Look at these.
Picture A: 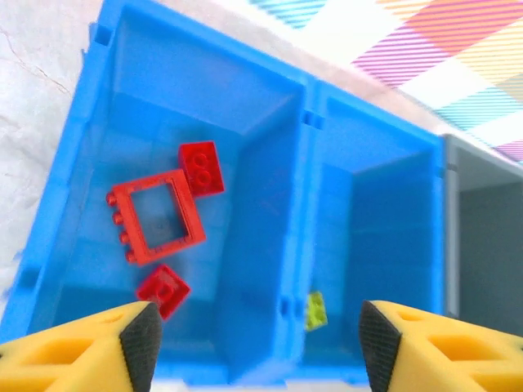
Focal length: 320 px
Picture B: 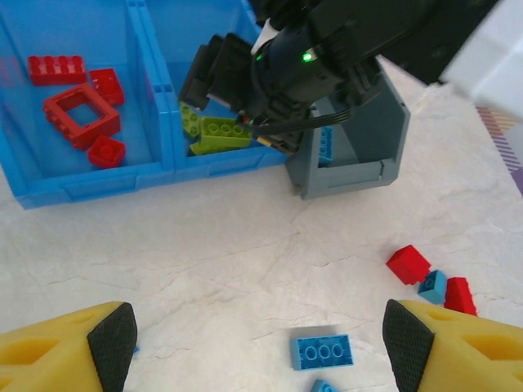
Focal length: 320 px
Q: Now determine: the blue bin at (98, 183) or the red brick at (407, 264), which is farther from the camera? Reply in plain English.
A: Of the blue bin at (98, 183) and the red brick at (407, 264), the more distant from the viewpoint is the red brick.
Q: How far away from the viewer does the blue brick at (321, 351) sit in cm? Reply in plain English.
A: Relative to the camera, the blue brick at (321, 351) sits at a depth of 35.1 centimeters.
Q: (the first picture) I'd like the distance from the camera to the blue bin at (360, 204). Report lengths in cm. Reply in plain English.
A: In camera coordinates, the blue bin at (360, 204) has a depth of 36.8 centimeters.
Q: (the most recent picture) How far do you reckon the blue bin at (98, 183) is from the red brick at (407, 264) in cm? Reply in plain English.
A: The distance separating the blue bin at (98, 183) and the red brick at (407, 264) is roughly 38.5 centimeters.
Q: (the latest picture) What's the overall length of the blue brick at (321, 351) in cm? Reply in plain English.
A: In the real world, the longest dimension of the blue brick at (321, 351) is about 6.8 centimeters.
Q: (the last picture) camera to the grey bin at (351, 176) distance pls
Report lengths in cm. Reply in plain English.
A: Measured from the camera, the grey bin at (351, 176) is 42.6 centimeters away.
